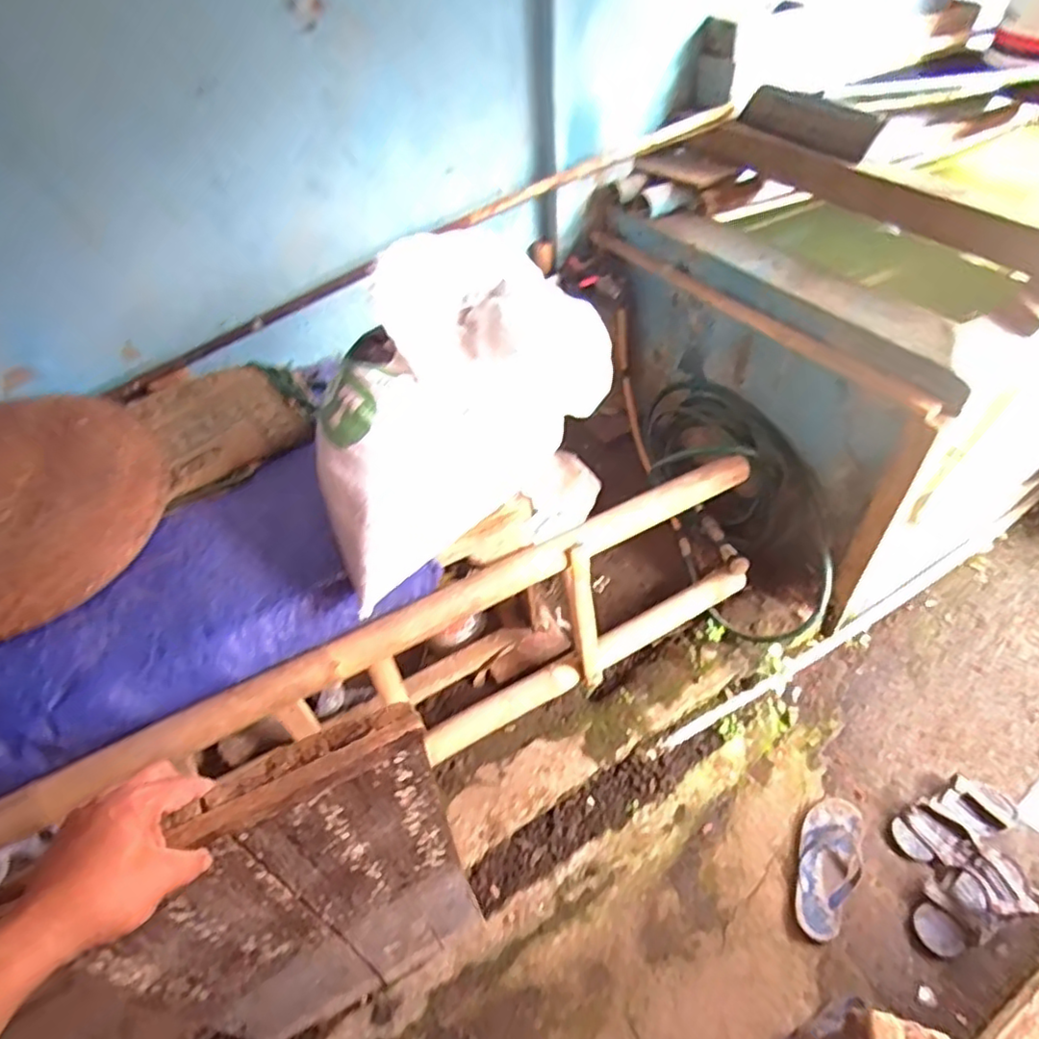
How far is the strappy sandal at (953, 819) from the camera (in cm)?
131.8
